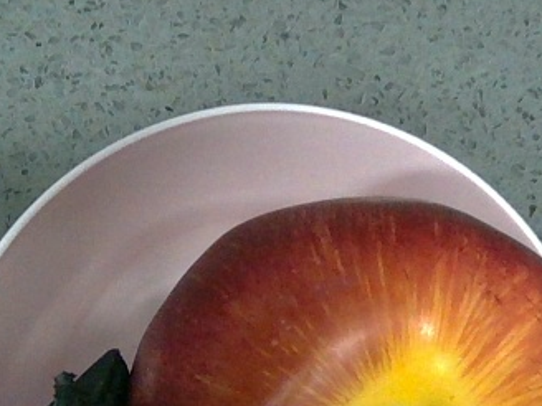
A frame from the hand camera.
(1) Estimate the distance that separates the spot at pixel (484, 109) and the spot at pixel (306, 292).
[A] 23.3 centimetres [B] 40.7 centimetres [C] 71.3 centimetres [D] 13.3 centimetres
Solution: D
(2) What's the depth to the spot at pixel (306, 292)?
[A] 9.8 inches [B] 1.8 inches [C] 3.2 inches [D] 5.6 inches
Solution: C
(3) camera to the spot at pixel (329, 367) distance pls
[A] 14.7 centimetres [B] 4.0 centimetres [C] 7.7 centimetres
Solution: C
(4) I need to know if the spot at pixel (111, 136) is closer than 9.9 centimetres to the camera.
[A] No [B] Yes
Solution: A
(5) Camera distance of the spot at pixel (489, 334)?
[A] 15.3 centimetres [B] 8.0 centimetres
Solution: B
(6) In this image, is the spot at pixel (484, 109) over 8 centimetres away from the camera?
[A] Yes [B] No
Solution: A
